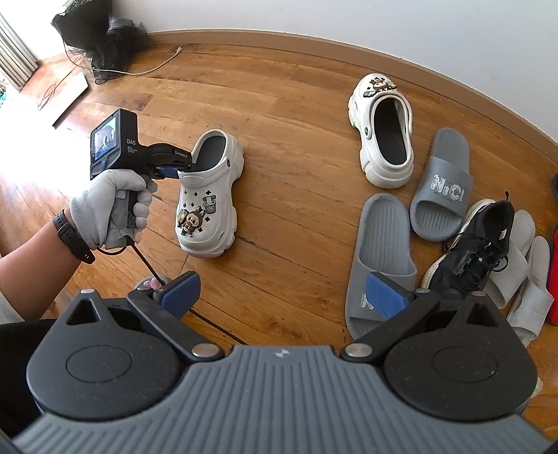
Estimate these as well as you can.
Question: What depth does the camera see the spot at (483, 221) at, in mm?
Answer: 340 mm.

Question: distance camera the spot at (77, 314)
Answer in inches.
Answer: 2.5 in.

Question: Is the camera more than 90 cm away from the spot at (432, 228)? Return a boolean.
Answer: False

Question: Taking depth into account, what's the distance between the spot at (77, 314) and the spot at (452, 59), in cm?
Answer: 69.6 cm.

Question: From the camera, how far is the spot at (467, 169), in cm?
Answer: 42.2 cm.

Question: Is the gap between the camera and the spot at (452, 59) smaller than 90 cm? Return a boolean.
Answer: True

